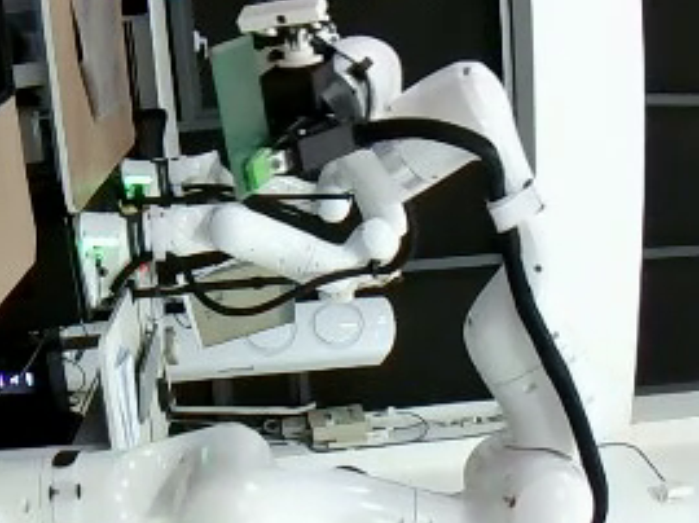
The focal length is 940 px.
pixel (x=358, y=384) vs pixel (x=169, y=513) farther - pixel (x=358, y=384)
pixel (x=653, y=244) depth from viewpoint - 5.1 m
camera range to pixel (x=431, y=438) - 5.2 m
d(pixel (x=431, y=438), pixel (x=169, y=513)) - 4.4 m
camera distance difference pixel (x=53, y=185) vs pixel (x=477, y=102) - 1.0 m
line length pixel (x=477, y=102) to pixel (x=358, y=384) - 4.4 m
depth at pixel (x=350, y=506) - 0.9 m
